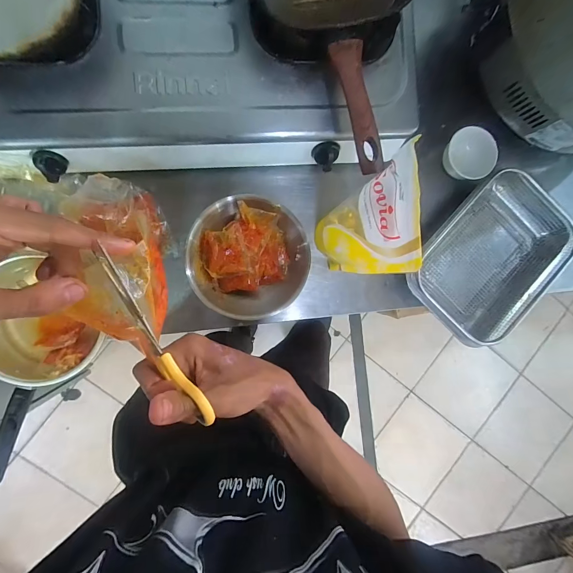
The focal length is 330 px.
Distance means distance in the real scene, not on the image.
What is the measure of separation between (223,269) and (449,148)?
0.46 metres

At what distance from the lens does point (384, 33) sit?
47.7cm

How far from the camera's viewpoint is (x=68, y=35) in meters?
0.43

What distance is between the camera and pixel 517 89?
547 millimetres

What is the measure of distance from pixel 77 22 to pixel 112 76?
0.07 m

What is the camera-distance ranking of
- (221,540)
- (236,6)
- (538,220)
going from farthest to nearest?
1. (538,220)
2. (236,6)
3. (221,540)

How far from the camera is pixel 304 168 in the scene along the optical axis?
600 mm

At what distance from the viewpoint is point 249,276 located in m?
0.55

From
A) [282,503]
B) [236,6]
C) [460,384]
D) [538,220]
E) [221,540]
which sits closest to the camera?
[221,540]

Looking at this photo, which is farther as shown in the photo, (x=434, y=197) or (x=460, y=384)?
(x=460, y=384)

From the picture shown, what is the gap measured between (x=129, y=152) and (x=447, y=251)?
1.901 feet

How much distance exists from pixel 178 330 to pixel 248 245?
0.630 ft

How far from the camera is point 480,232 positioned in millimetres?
633

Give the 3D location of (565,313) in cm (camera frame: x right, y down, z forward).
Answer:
(128.0, 12.6, 149.6)

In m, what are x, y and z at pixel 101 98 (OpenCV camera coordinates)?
(-0.256, -0.261, 0.453)

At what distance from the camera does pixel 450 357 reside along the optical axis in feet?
4.74

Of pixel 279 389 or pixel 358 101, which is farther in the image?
pixel 358 101

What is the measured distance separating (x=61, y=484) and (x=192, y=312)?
3.804 ft

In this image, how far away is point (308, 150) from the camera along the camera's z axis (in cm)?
53.6

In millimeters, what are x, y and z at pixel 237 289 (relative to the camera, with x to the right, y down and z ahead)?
(-84, 5, 560)

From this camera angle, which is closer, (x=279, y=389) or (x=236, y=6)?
(x=279, y=389)

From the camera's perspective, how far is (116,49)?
446mm

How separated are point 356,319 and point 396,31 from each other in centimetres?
104.6
